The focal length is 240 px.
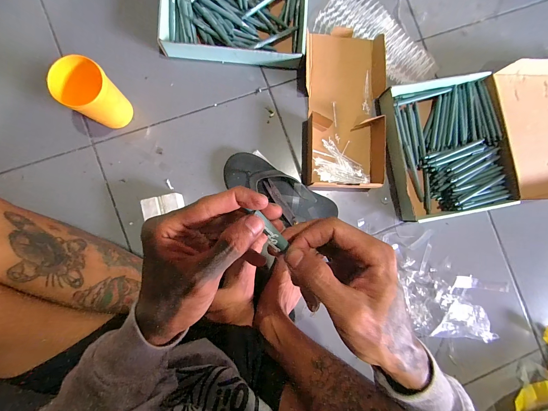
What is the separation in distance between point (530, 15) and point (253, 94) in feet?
2.406

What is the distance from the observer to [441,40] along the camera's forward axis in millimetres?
594

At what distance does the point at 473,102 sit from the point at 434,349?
1.876ft

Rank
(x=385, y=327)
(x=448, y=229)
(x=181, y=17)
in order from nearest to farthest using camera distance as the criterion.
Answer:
(x=385, y=327)
(x=181, y=17)
(x=448, y=229)

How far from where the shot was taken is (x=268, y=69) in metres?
0.554

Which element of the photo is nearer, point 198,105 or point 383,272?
point 383,272

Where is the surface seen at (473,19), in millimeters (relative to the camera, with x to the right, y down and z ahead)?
(509, -475, 622)

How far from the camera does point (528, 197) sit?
0.574 meters

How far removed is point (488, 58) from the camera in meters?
0.587

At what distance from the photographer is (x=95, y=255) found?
292mm

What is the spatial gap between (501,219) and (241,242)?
109.3cm

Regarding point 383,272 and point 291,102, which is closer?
point 383,272

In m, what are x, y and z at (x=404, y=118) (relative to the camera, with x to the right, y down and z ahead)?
(0.306, -0.204, 0.568)

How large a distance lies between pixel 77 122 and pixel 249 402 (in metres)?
0.617

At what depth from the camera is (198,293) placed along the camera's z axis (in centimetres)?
17.2

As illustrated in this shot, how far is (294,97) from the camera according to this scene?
1.838ft

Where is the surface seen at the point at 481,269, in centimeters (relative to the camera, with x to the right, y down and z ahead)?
(49.0, 15.2, 57.5)

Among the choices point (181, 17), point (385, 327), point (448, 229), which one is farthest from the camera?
point (448, 229)

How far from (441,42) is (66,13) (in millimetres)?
857

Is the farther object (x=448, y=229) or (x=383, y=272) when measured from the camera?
(x=448, y=229)

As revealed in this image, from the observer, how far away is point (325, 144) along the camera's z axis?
563mm

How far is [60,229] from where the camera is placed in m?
0.273

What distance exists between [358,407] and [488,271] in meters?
0.537
